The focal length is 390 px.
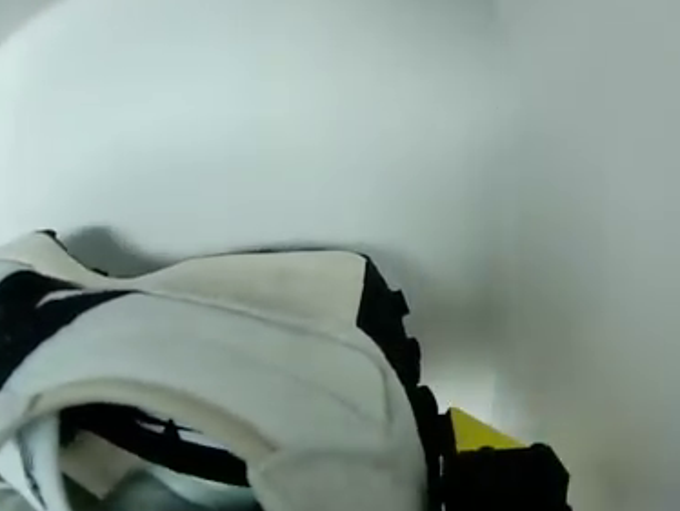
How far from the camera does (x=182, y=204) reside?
17.4 centimetres

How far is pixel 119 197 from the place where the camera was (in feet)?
0.592

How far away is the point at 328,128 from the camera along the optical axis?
155mm

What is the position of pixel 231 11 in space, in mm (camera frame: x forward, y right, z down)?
(151, -57, -115)

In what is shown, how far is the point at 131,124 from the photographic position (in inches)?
6.73

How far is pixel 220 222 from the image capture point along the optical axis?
173 mm

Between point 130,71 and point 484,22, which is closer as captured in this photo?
point 484,22

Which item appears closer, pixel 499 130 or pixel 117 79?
pixel 499 130

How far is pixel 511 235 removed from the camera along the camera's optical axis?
6.01 inches

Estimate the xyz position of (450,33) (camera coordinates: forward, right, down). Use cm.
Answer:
(13.8, 4.2, -9.5)

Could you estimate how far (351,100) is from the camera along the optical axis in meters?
0.151

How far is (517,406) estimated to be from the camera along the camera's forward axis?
6.18 inches

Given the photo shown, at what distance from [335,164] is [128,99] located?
0.399 ft

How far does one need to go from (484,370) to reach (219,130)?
6.61 inches

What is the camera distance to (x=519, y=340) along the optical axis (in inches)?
6.09

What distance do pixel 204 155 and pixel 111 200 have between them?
66 millimetres

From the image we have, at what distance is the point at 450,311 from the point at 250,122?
0.123 m

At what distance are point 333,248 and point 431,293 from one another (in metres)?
0.047

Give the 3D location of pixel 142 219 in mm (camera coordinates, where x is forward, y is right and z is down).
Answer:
(180, -104, -19)

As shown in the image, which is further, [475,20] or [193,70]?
[193,70]

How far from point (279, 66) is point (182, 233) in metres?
0.090
